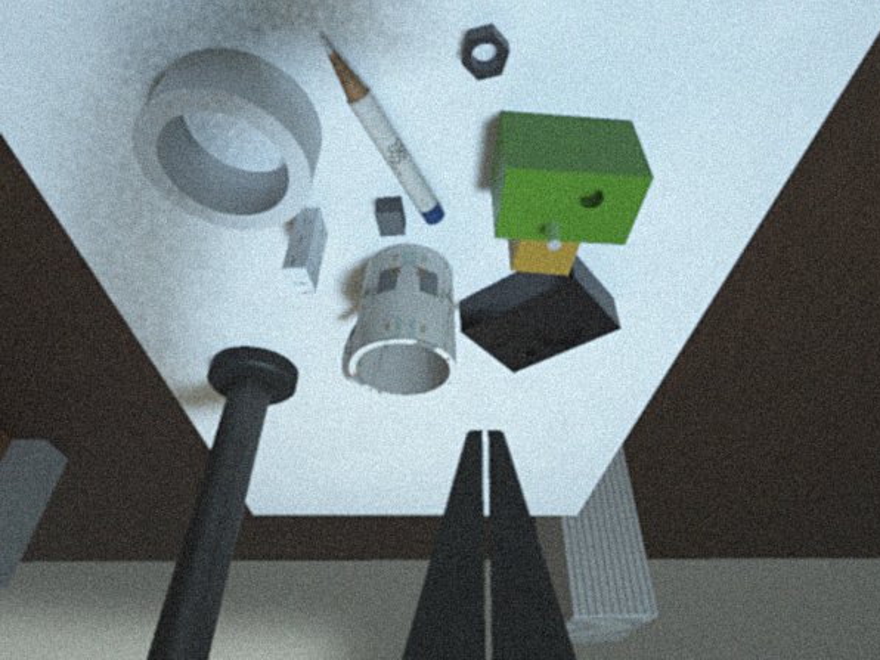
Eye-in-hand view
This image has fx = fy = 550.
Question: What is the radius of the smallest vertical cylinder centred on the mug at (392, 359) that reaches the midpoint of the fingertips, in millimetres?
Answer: 242

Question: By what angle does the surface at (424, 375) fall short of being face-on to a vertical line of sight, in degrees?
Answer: 89

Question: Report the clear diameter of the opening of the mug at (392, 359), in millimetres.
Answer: 72

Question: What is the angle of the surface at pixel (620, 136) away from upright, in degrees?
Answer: 0

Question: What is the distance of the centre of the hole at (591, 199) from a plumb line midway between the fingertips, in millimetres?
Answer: 129

